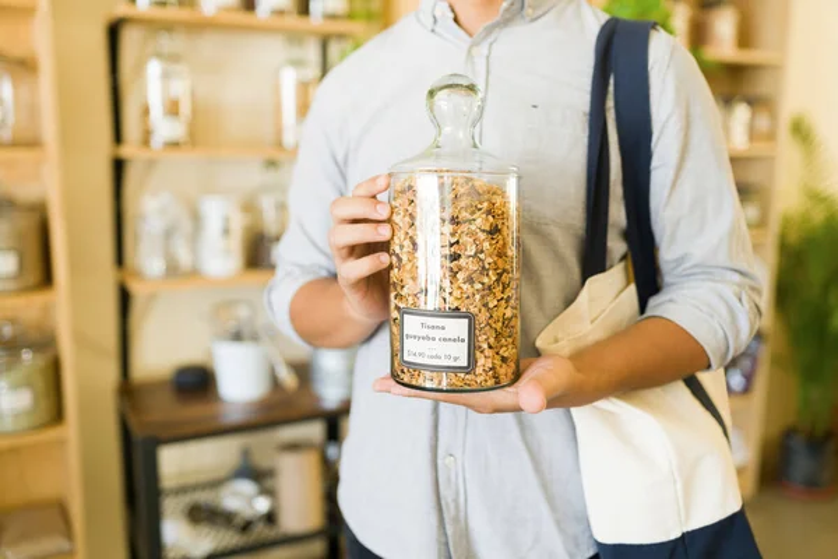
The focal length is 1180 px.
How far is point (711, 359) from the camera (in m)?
1.21
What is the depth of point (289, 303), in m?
1.39
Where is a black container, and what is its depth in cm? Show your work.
Pixel: (807, 463)
Endpoints: (798, 431), (814, 495)
Apparent size = √((814 − 798)² + (495 − 431)²) = 66 px
True size ≈ 19.4 cm
Depth = focal length × true size ÷ apparent size = 1180 × 19.4 ÷ 66 = 346.8 cm
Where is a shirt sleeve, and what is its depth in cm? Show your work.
Pixel: (699, 211)
Endpoints: (668, 35), (724, 365)
Apparent size = √((724 − 668)² + (365 − 35)²) = 335 px
True size ≈ 34.5 cm
Depth = focal length × true size ÷ apparent size = 1180 × 34.5 ÷ 335 = 121.5 cm
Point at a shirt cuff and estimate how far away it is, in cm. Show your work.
Pixel: (694, 329)
Endpoints: (652, 298), (728, 357)
Apparent size = √((728 − 652)² + (357 − 298)²) = 96 px
True size ≈ 9.7 cm
Depth = focal length × true size ÷ apparent size = 1180 × 9.7 ÷ 96 = 119.2 cm
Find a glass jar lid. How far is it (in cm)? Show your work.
Pixel: (454, 132)
Endpoints: (453, 74), (456, 172)
Apparent size = √((456 − 453)² + (172 − 74)²) = 98 px
True size ≈ 9.4 cm
Depth = focal length × true size ÷ apparent size = 1180 × 9.4 ÷ 98 = 113.2 cm
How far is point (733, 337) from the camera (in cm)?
121.0
